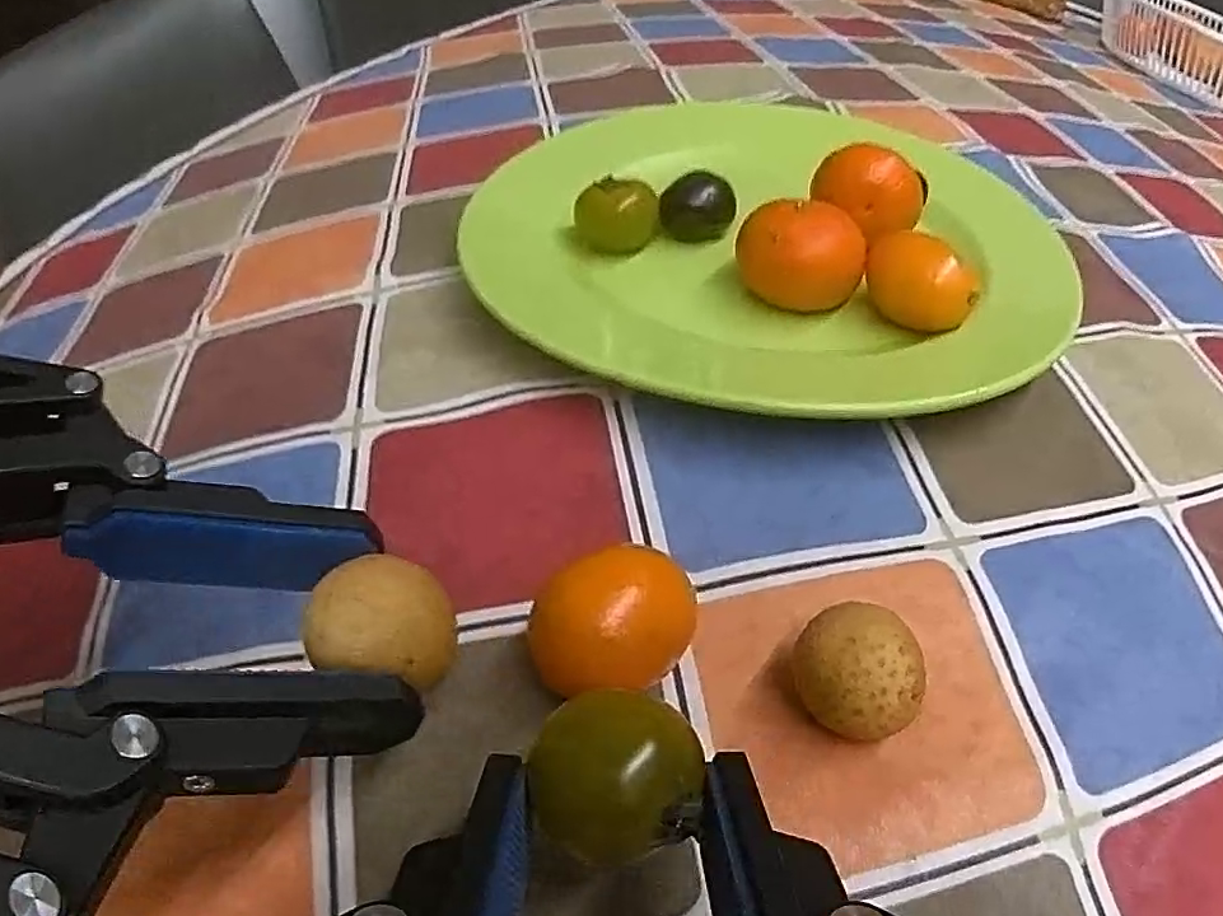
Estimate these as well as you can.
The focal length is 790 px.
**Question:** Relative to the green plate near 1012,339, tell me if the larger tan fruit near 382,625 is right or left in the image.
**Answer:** Left.

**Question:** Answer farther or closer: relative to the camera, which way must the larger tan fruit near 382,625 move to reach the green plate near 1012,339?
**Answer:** Farther.

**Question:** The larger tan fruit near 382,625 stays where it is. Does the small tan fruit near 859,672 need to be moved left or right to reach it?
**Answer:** Left.

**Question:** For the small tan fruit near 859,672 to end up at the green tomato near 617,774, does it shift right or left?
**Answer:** Left.

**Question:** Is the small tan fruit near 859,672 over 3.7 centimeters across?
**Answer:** Nope.

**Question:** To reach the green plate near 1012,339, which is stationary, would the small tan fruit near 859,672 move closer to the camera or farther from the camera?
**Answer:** Farther.

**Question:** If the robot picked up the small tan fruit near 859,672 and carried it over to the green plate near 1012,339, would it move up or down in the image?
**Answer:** Up.

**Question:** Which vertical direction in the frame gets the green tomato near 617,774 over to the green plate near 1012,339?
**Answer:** Up.

